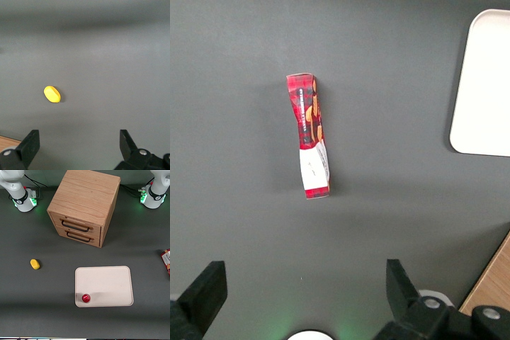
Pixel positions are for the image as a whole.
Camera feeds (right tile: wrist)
* **the tray at [500, 85] camera distance (cm):** 56
* **3D dist the tray at [500, 85] to pixel [455, 55] (cm):** 11
* **measured distance pixel [284, 44] to pixel [413, 58] (cm):** 25
* **camera range to pixel [448, 56] (cm):** 54
* **depth to pixel [284, 44] (cm):** 52
* **depth at pixel [351, 187] (cm):** 59
